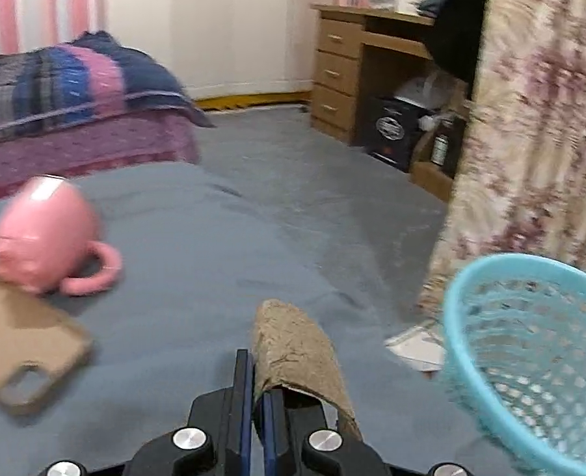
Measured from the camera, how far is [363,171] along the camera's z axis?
182.5 centimetres

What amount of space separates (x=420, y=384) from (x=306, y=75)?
9.150ft

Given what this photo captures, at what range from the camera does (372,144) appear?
6.555 ft

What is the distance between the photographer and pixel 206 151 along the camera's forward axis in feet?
6.253

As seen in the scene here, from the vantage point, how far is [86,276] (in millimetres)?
286

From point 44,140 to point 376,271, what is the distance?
997 mm

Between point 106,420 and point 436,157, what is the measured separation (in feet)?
5.746

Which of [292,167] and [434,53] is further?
[292,167]

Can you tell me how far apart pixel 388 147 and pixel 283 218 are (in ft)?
2.657

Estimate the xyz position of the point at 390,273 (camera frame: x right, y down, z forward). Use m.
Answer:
(0.295, 0.104, 1.185)

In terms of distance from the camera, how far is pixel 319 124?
2.288m

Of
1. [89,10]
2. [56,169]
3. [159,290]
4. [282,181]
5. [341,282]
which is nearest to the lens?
[159,290]

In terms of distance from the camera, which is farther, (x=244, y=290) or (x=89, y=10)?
(x=89, y=10)

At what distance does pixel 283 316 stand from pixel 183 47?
8.143ft

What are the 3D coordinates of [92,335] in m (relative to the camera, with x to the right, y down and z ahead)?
(-0.133, 0.064, 0.238)

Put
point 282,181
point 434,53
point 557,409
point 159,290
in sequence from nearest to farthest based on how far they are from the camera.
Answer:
point 159,290
point 557,409
point 434,53
point 282,181

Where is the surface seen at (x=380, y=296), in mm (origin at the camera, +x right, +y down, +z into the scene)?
(245, 160, 1092)

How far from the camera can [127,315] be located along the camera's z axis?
0.259 metres

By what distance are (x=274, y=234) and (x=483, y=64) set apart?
0.563 m

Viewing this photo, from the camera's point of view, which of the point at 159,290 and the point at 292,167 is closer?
the point at 159,290

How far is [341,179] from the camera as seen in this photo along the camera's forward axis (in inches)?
67.65

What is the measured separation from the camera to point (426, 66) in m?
1.762

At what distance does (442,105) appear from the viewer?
1.673 metres
